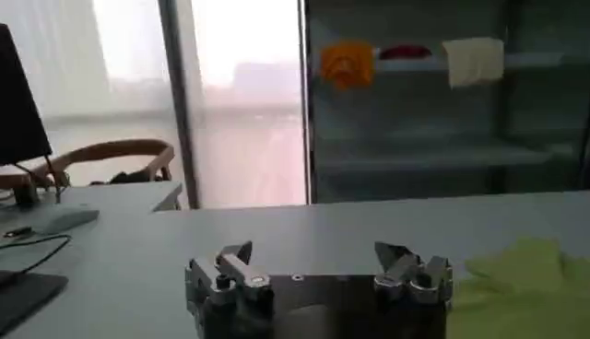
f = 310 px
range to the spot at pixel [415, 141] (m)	1.41
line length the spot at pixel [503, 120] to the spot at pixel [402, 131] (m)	0.46
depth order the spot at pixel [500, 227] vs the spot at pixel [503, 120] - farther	spot at pixel [503, 120]
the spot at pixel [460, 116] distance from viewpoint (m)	1.46
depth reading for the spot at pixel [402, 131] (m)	1.48
